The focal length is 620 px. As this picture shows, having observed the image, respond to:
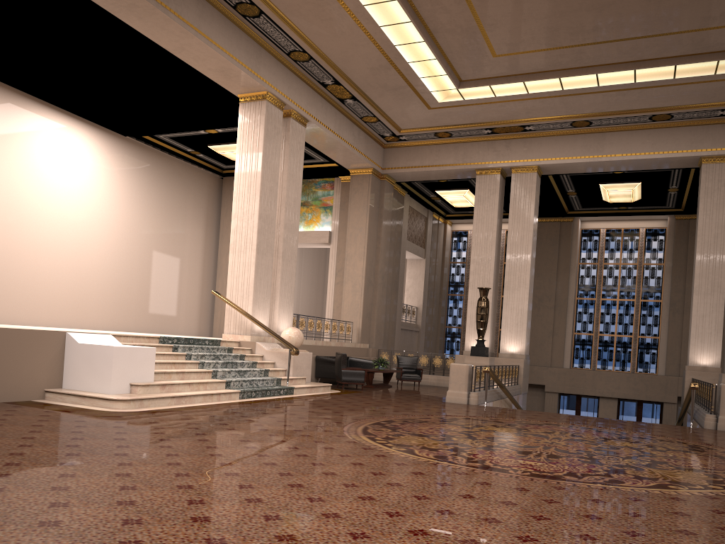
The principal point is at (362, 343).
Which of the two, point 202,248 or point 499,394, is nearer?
point 499,394

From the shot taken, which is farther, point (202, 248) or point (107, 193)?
point (202, 248)

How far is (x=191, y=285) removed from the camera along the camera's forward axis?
65.9 ft

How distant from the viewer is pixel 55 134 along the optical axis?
50.0 ft

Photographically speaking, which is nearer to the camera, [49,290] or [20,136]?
[20,136]

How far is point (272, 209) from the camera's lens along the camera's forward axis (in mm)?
13939

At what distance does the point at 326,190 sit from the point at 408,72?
6460 mm

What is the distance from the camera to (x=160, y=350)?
1087 cm

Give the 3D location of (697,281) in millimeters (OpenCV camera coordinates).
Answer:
(8430, -1560, 15685)

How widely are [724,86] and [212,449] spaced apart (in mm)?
14078

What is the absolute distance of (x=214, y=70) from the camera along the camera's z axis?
12.5m

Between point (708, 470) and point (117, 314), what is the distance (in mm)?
15192

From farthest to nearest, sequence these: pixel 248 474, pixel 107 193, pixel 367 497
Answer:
pixel 107 193 > pixel 248 474 > pixel 367 497

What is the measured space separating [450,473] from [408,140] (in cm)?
1505

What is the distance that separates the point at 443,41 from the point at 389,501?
37.4 ft

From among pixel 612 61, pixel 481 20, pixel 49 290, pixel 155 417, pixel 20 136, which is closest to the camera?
pixel 155 417

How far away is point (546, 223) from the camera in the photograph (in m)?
23.8

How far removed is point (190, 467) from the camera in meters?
4.93

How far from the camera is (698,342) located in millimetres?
15642

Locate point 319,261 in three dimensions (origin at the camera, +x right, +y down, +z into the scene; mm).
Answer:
(-1910, -3652, 27821)

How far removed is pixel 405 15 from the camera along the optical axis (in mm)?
11785

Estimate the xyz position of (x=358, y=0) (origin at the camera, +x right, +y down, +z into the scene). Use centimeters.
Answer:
(-7, -625, 1136)

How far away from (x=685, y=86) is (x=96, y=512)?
1516 cm
